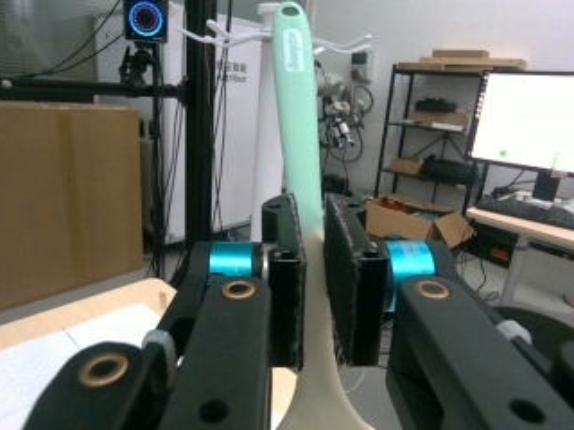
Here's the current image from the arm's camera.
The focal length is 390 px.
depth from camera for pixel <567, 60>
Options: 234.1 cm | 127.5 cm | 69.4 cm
234.1 cm
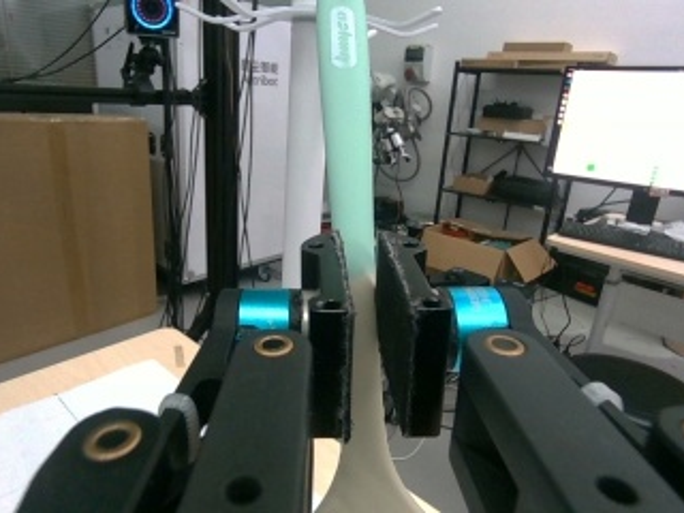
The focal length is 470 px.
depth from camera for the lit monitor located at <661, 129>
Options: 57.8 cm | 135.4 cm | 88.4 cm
135.4 cm
